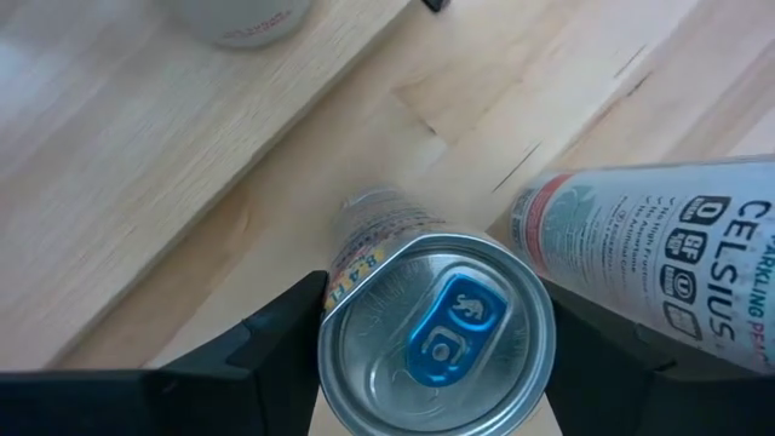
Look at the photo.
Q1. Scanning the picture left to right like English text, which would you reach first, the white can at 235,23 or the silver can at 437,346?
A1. The white can.

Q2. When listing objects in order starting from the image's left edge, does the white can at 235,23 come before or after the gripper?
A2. Before.

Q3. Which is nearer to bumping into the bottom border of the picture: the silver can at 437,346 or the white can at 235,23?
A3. The silver can.

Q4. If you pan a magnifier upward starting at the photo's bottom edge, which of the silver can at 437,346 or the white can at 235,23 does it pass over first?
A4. The silver can.

